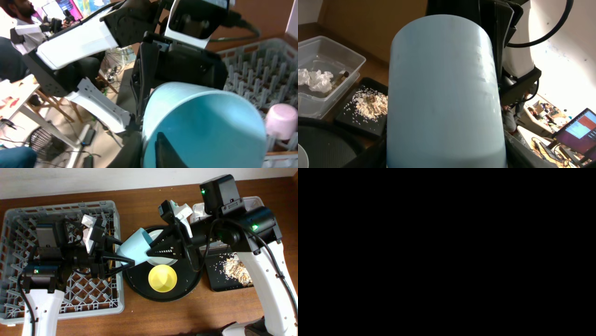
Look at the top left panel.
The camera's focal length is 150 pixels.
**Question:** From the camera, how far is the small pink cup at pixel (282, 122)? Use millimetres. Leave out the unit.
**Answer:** 401

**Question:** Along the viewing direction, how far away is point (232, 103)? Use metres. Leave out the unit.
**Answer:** 0.101

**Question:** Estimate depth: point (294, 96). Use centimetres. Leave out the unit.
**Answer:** 51.4

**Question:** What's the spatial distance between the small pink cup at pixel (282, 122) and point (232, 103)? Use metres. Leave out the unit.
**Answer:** 0.436

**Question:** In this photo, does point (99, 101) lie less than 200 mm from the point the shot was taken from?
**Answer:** No

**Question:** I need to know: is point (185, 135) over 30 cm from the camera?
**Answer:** No

